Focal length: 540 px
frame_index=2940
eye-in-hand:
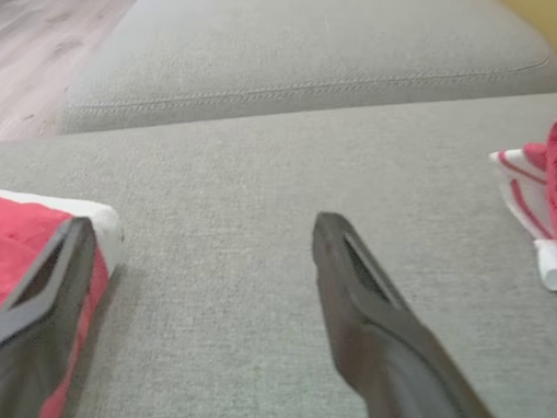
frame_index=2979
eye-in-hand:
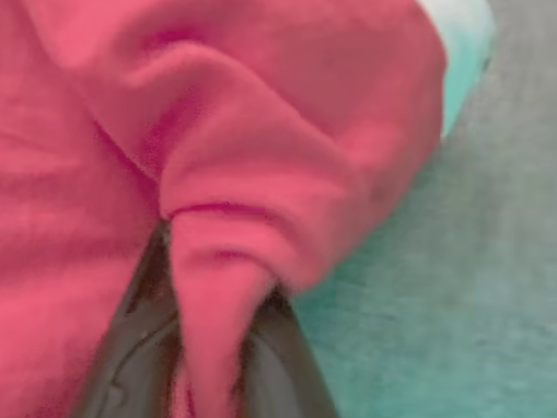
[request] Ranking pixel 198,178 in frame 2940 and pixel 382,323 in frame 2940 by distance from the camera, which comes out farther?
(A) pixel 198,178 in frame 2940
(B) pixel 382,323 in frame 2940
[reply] (A) pixel 198,178 in frame 2940
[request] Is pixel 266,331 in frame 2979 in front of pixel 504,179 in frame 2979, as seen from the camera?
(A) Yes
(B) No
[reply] (A) Yes
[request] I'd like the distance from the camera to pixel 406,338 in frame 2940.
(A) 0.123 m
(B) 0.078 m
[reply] (B) 0.078 m
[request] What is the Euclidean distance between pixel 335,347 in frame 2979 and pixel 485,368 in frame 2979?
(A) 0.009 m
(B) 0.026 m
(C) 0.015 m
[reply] (B) 0.026 m
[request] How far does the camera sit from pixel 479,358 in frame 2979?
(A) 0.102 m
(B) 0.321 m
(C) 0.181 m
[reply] (A) 0.102 m
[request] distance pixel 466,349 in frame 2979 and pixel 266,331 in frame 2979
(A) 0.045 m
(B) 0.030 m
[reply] (A) 0.045 m
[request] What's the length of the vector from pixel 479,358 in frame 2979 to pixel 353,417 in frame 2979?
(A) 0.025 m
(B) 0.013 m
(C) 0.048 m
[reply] (A) 0.025 m
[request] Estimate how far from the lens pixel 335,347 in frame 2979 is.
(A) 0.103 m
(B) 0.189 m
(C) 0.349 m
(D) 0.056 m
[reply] (A) 0.103 m
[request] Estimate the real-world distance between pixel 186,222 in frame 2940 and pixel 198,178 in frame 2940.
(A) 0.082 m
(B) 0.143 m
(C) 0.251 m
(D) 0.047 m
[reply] (D) 0.047 m
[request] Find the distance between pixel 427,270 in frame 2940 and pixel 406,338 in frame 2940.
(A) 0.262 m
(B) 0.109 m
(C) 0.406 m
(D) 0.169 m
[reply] (D) 0.169 m
